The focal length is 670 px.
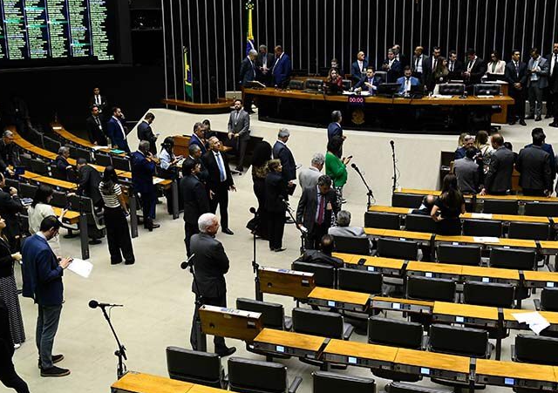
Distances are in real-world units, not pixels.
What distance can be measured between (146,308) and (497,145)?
5439mm

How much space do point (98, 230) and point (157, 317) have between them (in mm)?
3011

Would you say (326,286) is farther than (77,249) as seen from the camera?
No

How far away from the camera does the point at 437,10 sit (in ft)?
54.1

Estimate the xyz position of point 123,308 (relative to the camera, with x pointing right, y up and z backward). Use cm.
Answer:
(-178, -128, -758)

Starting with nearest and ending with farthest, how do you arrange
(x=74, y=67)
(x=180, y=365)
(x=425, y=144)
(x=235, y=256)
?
(x=180, y=365) → (x=235, y=256) → (x=425, y=144) → (x=74, y=67)

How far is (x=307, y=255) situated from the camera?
7.17m

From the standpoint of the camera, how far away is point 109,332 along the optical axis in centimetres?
708

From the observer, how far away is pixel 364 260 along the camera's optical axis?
7.35 meters

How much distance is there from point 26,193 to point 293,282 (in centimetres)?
533

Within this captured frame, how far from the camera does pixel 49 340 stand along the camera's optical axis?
616 cm

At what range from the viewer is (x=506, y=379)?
4.91 meters

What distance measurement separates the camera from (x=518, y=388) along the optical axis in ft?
16.7

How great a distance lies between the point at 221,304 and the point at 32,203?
11.3ft

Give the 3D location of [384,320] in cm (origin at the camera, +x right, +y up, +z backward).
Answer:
(91, -107, -581)

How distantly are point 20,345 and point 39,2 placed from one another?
35.2 feet

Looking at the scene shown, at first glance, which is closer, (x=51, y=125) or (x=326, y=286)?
(x=326, y=286)

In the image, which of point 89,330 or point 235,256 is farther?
point 235,256

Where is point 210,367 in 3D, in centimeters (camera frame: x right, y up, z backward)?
(-54, -134, -522)

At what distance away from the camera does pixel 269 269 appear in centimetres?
675

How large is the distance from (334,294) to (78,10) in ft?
39.4

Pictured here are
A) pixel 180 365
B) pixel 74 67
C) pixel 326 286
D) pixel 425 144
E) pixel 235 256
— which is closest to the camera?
pixel 180 365

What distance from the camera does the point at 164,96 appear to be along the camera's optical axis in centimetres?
1907
